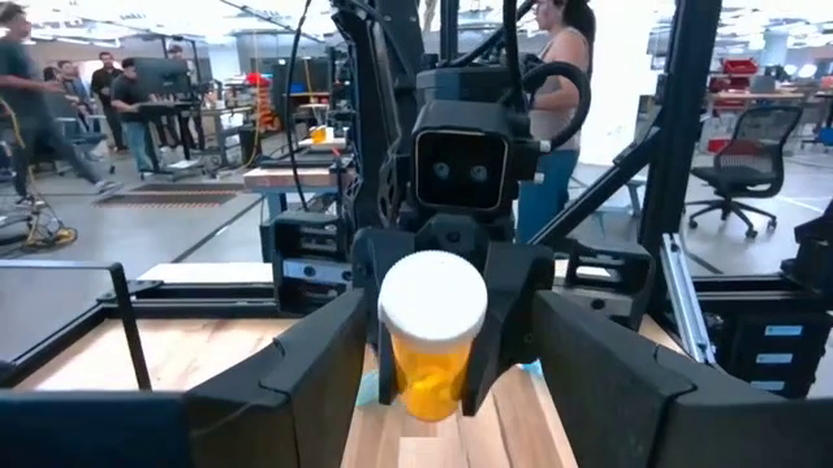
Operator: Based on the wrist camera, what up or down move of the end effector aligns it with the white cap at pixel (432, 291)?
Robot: up 0.3 in
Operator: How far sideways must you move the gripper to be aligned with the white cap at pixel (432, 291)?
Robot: left 0.3 in
